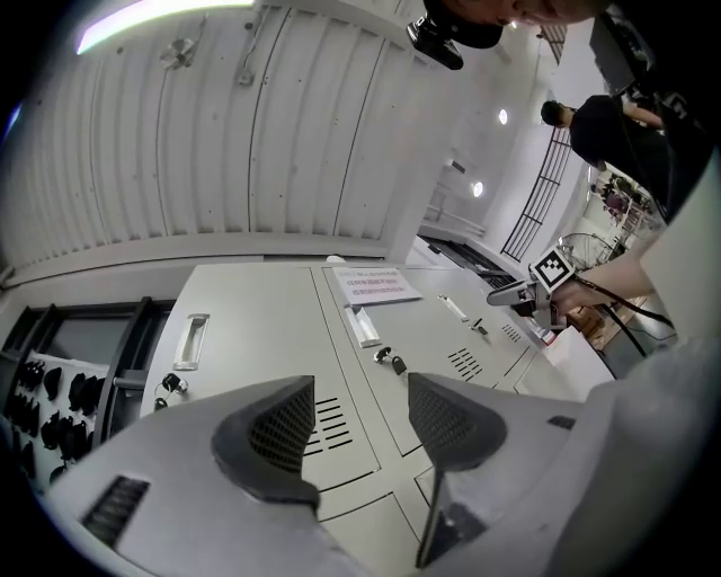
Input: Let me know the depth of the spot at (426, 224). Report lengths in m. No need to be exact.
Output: 4.07 m.
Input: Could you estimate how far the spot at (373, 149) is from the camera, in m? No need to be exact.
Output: 1.16 m.
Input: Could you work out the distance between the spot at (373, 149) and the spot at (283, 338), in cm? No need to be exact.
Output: 153 cm.
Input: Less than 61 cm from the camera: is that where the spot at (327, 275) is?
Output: Yep.
